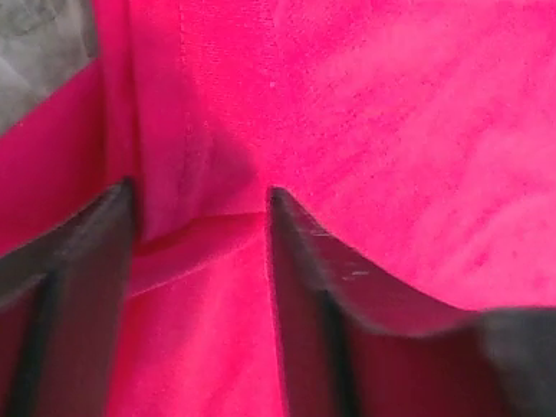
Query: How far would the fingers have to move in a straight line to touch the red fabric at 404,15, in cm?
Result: approx. 12.3 cm
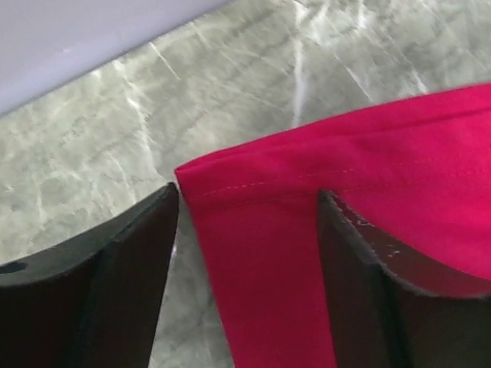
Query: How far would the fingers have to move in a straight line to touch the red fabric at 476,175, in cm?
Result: approx. 8.5 cm
